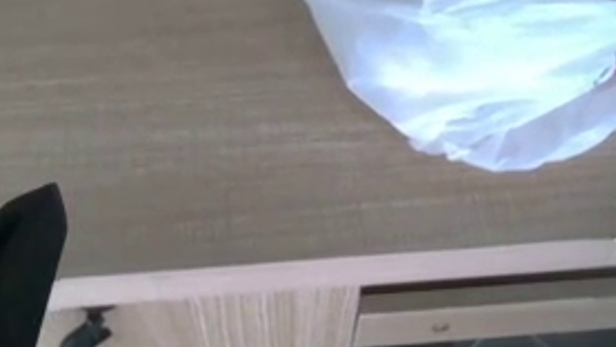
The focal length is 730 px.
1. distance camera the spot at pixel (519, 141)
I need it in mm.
Approximately 363 millimeters.
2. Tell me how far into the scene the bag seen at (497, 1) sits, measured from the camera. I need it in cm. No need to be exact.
Approximately 33 centimeters.
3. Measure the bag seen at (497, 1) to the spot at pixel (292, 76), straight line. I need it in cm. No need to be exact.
Approximately 13 centimeters.
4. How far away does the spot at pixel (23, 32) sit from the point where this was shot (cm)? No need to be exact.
Approximately 44 centimeters.
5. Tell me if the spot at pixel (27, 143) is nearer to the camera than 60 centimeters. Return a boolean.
True
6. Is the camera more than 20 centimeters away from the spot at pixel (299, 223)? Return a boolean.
True
